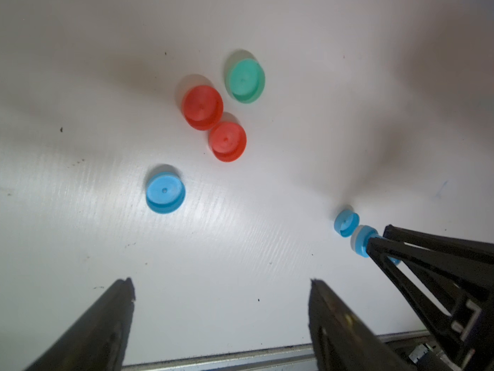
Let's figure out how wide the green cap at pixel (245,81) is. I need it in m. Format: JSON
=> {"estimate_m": 0.028}
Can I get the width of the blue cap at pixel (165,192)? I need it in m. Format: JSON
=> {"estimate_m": 0.027}
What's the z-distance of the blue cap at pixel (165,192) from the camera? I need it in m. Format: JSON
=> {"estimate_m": 0.161}
